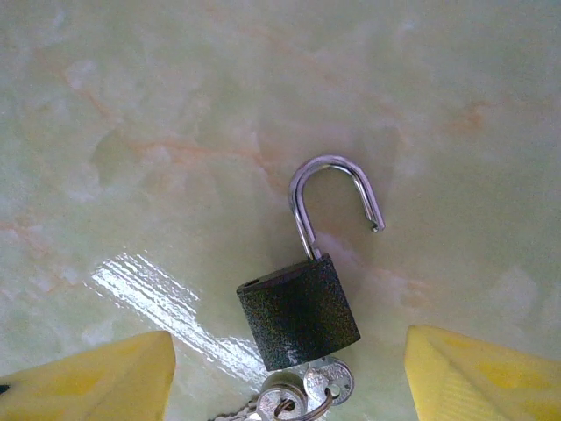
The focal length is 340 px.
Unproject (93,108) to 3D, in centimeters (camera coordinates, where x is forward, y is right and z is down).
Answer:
(11.9, -6.7, -3.6)

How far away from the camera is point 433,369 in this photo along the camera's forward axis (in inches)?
3.05

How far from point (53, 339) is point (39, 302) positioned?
0.015m

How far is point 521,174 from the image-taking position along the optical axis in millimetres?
105

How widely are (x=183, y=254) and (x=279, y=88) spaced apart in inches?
2.58

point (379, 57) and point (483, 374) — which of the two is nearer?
point (483, 374)

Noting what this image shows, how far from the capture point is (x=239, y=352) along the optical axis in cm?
12.1

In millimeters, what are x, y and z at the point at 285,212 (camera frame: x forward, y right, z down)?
(115, 1, 1)

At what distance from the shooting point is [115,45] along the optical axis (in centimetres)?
11.6

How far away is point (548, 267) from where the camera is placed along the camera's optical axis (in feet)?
0.350

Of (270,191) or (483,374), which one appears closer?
(483,374)

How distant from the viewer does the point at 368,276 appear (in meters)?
0.113

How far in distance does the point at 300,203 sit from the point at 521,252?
0.072 meters

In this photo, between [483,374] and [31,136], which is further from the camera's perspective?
[31,136]

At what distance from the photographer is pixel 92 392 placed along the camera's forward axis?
62 millimetres

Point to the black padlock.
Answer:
[298,310]

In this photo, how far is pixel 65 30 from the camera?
4.64 inches

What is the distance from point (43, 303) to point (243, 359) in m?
0.079
